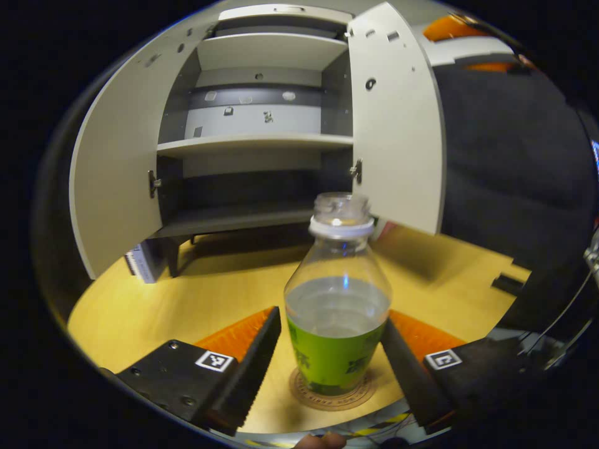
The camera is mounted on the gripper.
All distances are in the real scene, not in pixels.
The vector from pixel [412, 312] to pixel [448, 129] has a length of 39 inches.
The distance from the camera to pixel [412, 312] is 11 inches.
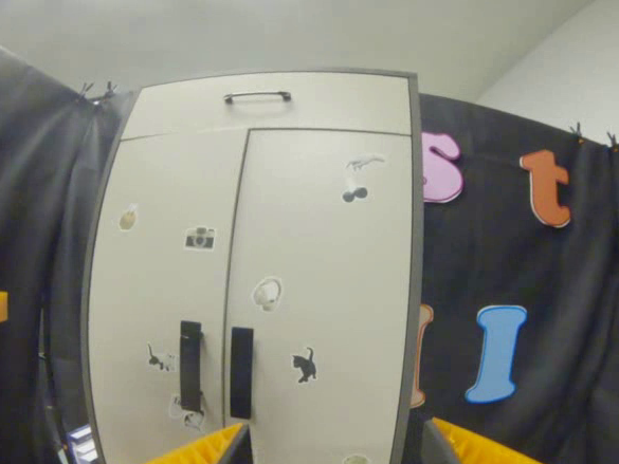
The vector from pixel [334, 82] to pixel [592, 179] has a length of 36 inches.
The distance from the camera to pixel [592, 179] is 32 inches.
